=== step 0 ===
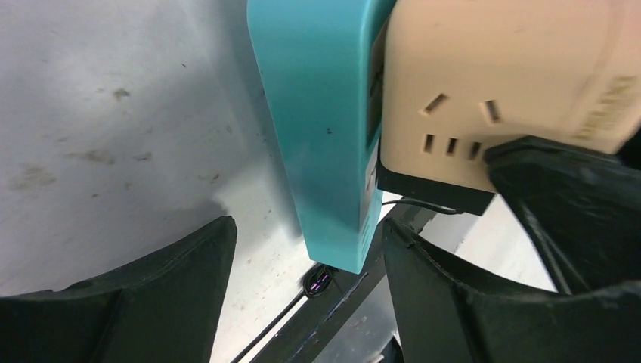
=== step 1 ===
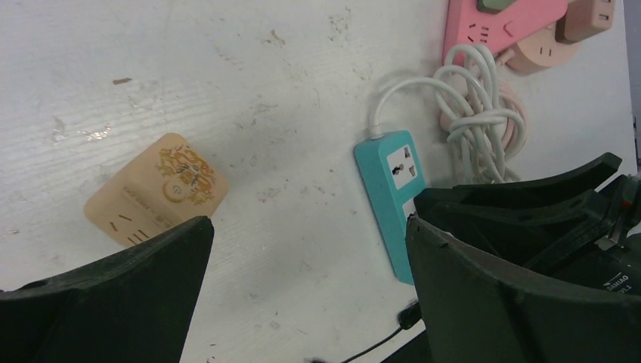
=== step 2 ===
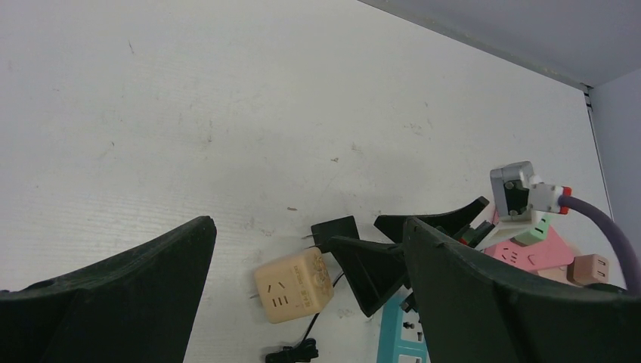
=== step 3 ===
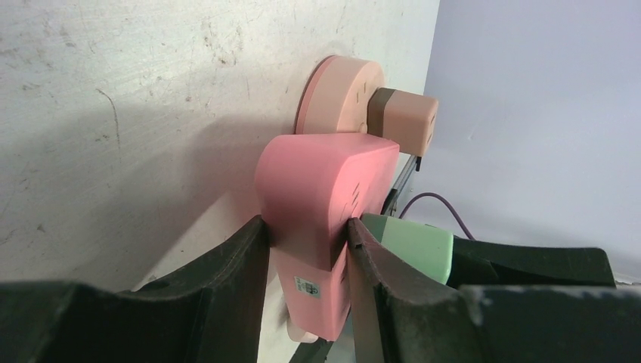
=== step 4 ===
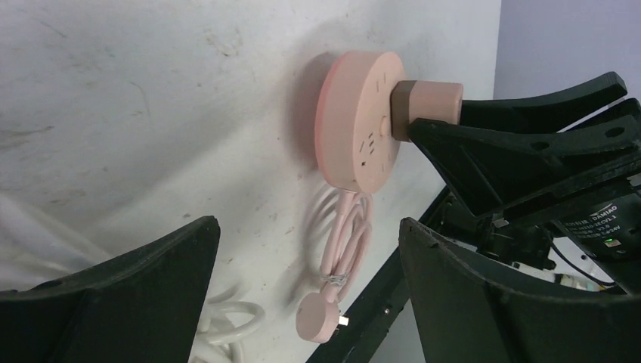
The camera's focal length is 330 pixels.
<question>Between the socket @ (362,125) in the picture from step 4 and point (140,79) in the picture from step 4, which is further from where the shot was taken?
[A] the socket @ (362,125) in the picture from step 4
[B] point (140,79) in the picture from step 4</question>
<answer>[A] the socket @ (362,125) in the picture from step 4</answer>
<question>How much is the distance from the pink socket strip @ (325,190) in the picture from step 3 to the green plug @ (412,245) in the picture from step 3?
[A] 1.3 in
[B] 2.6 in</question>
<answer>[B] 2.6 in</answer>
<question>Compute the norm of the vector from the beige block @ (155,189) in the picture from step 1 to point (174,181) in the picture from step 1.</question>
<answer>0.5 in</answer>
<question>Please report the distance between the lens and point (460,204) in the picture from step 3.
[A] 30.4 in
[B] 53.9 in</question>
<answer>[A] 30.4 in</answer>
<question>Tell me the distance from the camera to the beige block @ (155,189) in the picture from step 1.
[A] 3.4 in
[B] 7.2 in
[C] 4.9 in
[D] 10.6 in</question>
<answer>[B] 7.2 in</answer>
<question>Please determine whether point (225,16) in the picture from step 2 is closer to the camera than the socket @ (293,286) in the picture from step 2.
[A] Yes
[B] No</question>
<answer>[B] No</answer>
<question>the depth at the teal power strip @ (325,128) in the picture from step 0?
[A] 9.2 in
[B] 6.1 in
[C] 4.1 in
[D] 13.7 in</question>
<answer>[C] 4.1 in</answer>
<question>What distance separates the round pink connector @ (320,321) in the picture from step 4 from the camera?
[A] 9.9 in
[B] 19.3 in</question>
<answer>[A] 9.9 in</answer>
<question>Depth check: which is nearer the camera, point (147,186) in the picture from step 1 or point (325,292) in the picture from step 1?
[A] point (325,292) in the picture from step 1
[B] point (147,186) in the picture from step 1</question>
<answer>[B] point (147,186) in the picture from step 1</answer>
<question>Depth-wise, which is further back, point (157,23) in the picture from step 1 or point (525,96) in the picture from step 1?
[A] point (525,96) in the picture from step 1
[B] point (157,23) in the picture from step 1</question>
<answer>[A] point (525,96) in the picture from step 1</answer>
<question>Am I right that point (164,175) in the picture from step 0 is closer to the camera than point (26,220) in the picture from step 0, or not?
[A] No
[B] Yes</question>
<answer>[A] No</answer>
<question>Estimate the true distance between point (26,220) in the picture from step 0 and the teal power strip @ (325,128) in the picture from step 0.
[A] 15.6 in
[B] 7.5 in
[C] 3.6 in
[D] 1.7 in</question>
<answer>[C] 3.6 in</answer>
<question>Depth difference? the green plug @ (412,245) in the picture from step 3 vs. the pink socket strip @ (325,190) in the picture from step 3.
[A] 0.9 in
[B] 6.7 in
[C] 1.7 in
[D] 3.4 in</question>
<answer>[C] 1.7 in</answer>
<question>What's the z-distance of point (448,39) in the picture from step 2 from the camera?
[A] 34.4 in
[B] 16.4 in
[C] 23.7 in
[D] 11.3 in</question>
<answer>[C] 23.7 in</answer>
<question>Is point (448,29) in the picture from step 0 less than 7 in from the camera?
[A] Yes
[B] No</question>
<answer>[A] Yes</answer>
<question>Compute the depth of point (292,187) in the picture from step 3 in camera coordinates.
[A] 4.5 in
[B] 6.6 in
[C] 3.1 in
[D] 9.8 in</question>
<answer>[A] 4.5 in</answer>
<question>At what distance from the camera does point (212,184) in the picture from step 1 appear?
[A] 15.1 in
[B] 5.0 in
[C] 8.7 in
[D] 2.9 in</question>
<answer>[C] 8.7 in</answer>
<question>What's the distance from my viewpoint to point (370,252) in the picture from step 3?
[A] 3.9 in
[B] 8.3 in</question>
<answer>[A] 3.9 in</answer>
